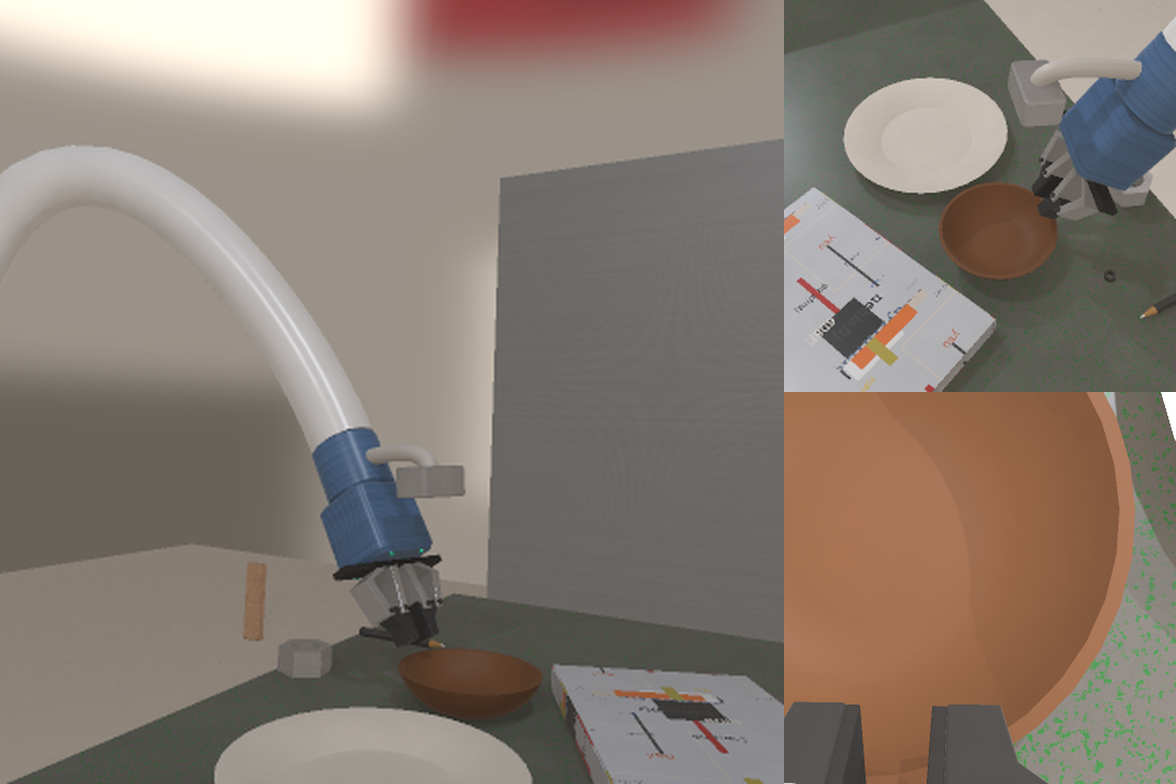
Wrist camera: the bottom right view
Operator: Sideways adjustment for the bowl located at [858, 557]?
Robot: 13 mm to the left
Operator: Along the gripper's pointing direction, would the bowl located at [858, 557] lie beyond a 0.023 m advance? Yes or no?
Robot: yes
